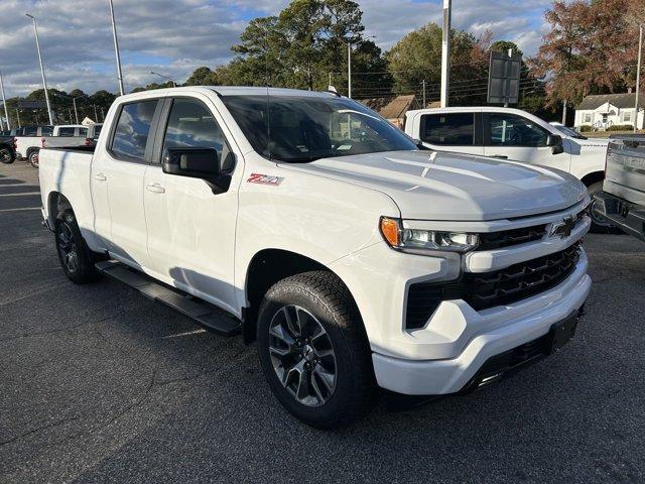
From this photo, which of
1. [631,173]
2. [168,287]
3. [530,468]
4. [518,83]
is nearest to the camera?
[530,468]

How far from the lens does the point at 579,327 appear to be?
4133mm

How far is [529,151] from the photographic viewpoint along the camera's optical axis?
26.1 feet

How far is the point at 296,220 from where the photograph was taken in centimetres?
268

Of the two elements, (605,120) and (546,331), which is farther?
(605,120)

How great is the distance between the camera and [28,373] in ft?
11.7

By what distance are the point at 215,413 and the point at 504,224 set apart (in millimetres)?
1933

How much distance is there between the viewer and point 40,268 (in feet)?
20.7

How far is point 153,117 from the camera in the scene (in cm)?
405

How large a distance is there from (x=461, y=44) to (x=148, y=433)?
84.3m

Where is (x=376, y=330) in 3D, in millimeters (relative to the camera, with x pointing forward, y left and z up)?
(2373, -244, -400)

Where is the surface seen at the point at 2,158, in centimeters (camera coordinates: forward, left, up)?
(2694, 1647, 428)

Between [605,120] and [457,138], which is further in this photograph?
[605,120]

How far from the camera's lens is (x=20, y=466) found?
8.57 ft

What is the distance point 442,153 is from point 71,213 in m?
3.77

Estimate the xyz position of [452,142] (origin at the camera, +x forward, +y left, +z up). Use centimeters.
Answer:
(834, -206, 158)

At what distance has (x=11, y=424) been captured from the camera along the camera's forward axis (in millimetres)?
2980

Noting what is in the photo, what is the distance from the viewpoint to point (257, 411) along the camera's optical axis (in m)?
3.06

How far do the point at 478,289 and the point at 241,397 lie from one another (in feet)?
5.41

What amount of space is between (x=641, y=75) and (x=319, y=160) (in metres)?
56.9

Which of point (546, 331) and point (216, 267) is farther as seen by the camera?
point (216, 267)

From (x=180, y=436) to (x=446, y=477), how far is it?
1.41m

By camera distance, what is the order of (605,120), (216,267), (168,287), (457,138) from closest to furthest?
(216,267) < (168,287) < (457,138) < (605,120)
